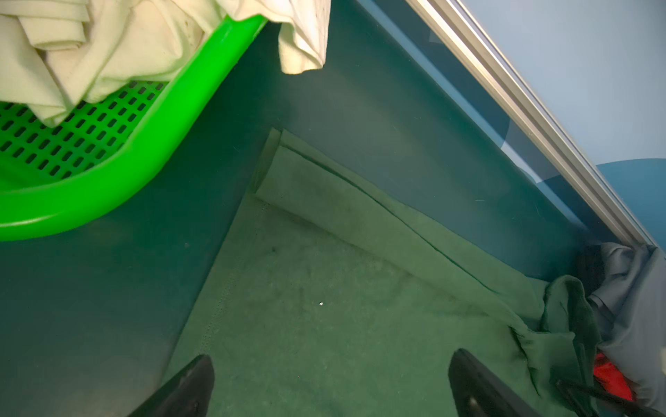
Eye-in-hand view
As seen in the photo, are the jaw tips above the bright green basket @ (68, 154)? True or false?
False

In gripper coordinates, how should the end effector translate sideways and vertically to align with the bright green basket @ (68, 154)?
0.175 m to the left, then 0.053 m up

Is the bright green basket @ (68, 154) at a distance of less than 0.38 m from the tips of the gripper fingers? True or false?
True

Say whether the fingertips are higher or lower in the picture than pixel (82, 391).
Higher

